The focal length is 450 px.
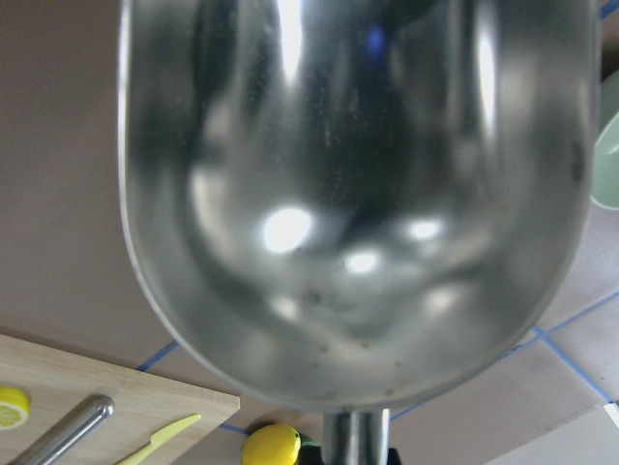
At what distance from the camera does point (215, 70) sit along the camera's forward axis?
12.6 cm

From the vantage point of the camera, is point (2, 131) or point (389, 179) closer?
point (389, 179)

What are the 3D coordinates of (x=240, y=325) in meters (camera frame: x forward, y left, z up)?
(0.118, 0.019, -0.025)

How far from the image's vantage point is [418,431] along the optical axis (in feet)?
2.554

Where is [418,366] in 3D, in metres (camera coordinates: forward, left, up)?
(0.114, -0.027, -0.035)

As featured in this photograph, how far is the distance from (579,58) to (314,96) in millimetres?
78

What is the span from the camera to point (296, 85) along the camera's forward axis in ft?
0.412

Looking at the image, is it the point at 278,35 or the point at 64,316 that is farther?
the point at 64,316

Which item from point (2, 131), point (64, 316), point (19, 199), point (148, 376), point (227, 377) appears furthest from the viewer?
point (148, 376)

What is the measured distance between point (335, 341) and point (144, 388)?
1.464 feet

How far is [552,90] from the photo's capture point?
0.424ft

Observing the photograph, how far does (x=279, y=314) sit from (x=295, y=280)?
1.0cm

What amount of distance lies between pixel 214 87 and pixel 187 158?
0.022 meters

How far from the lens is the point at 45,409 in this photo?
0.479m

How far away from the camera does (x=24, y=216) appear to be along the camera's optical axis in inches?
13.20

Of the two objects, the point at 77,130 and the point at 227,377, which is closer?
the point at 227,377

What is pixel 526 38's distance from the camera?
0.128m

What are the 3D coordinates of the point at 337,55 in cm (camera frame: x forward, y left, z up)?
(12.6, -0.7, 4.9)

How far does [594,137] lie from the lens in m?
0.131

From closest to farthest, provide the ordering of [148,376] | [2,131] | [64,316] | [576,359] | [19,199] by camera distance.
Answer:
[2,131] → [19,199] → [64,316] → [148,376] → [576,359]

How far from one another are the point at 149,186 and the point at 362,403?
80mm

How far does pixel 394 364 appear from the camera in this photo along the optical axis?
11.3 centimetres

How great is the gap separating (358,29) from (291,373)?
95mm
